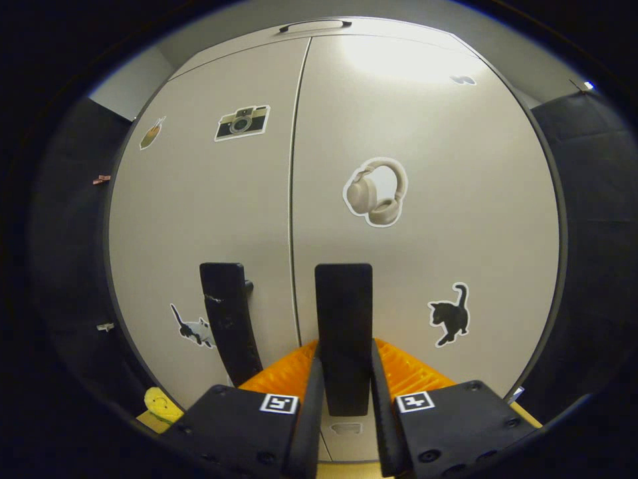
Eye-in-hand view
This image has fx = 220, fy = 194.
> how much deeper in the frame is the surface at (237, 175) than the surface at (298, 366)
2 inches
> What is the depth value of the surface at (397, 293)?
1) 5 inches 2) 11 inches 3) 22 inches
1
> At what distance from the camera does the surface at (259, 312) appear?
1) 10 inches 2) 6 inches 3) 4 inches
2
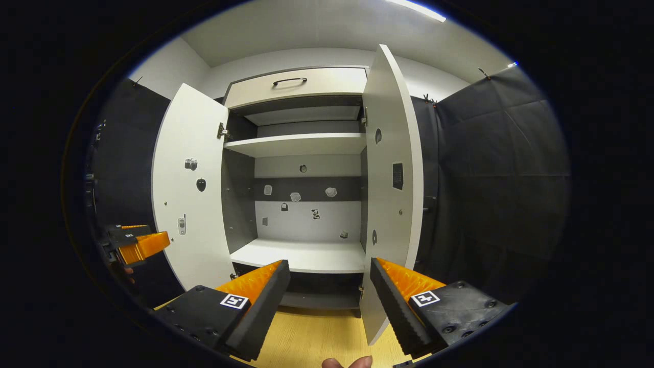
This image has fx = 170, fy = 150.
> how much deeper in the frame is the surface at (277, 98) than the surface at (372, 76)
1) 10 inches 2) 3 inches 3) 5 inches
3
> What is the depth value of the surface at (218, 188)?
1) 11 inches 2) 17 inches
2
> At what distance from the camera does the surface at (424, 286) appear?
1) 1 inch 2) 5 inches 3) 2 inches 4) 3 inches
4
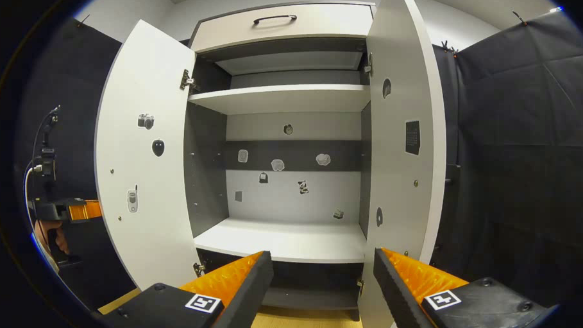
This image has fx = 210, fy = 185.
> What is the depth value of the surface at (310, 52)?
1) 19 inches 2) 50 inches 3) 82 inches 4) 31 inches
1
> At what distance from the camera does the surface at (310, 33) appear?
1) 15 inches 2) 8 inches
1
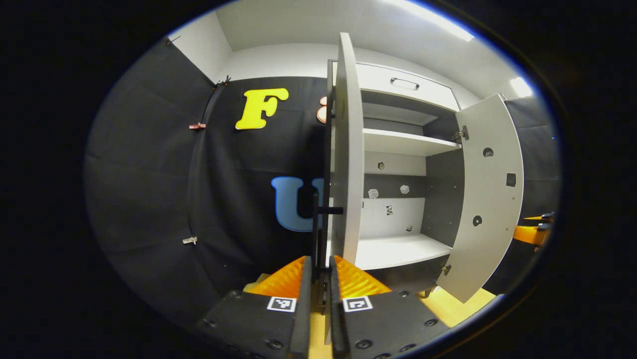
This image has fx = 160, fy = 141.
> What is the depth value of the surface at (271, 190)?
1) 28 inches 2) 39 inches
1
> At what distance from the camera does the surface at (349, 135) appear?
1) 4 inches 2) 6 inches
2
